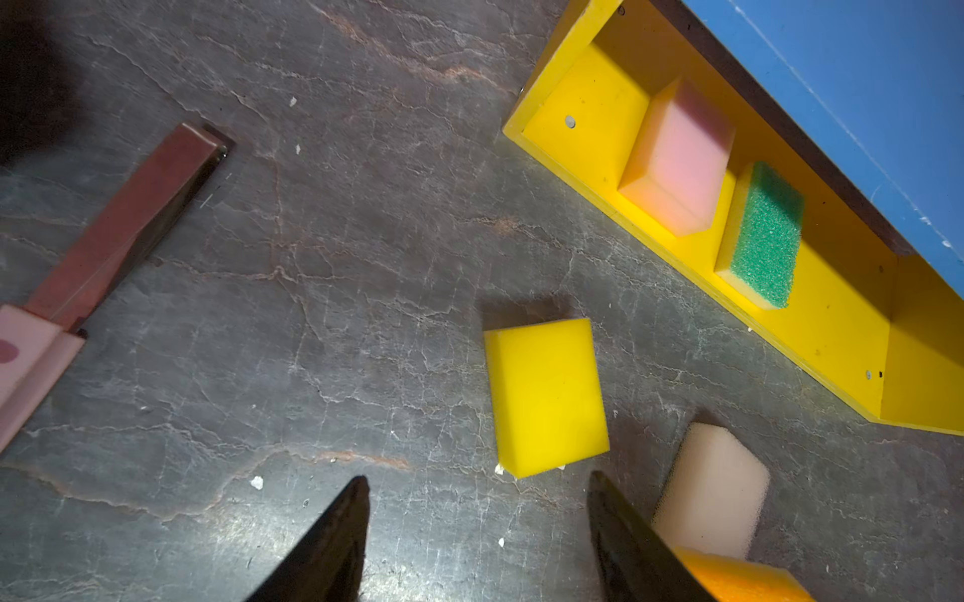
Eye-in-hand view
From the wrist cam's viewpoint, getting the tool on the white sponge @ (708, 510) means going down.
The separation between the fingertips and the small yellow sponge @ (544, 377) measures 13.1 centimetres.
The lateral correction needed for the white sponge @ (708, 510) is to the right.
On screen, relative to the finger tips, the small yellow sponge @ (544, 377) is higher.
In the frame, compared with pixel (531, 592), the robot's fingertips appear higher.
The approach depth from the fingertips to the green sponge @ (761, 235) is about 23.2 centimetres.
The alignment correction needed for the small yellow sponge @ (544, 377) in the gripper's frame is 4.4 centimetres right and 5.2 centimetres down.
